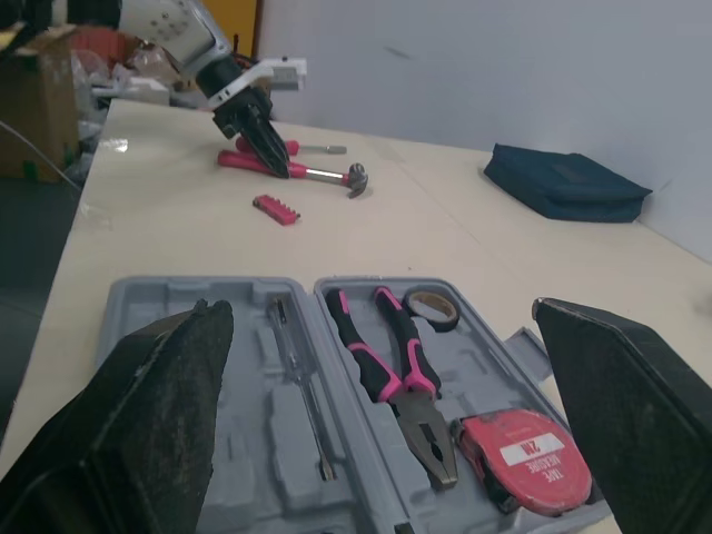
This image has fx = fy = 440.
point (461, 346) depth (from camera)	30 cm
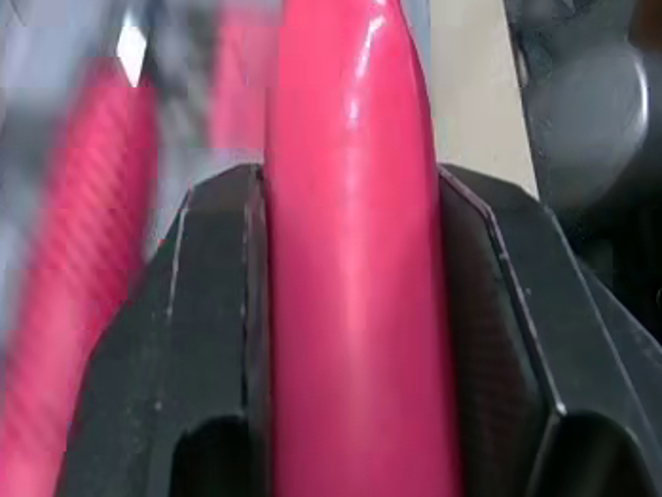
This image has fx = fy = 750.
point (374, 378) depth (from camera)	7 cm
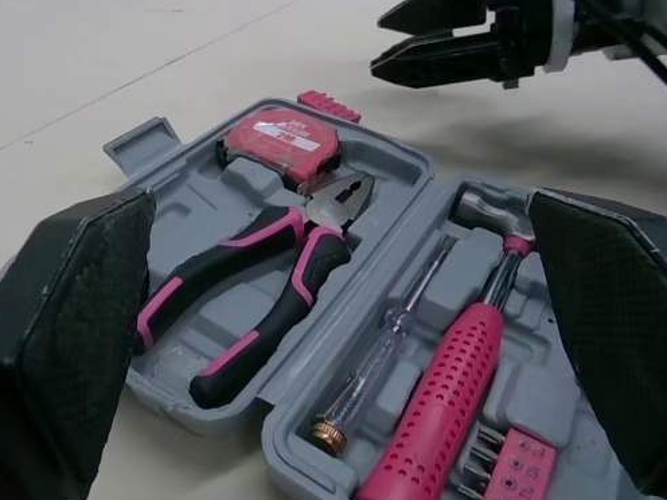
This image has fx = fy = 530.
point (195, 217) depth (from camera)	27 cm
